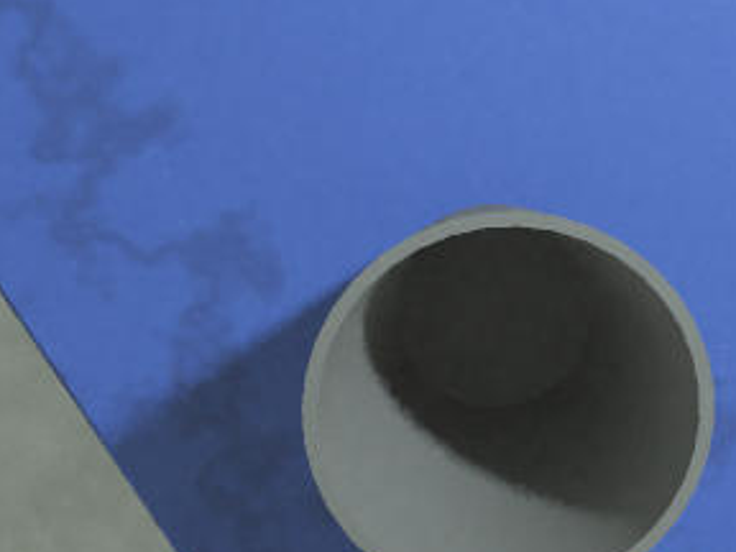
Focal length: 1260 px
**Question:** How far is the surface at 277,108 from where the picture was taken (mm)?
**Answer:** 334 mm

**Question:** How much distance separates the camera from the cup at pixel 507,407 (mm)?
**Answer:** 341 mm

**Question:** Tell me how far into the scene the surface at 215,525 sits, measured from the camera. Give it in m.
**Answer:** 0.359 m

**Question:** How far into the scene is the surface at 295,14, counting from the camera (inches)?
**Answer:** 12.9 in

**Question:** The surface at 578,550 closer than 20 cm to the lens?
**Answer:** No

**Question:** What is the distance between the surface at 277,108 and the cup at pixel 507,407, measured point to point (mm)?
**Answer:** 101 mm

